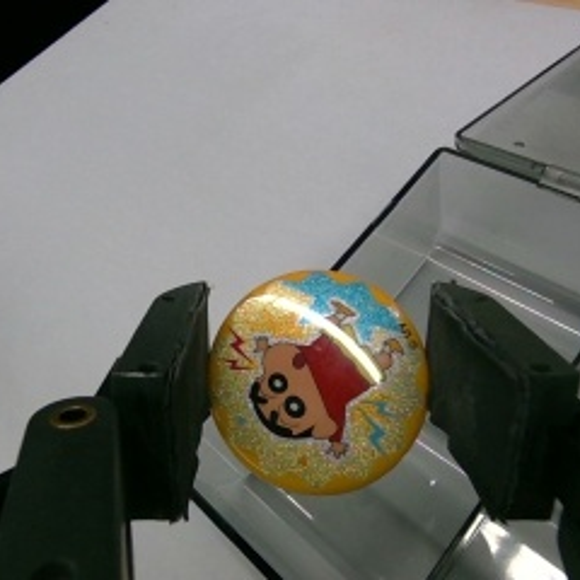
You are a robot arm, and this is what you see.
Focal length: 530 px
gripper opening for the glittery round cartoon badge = 3.7 centimetres.
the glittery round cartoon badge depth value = 8.8 centimetres.
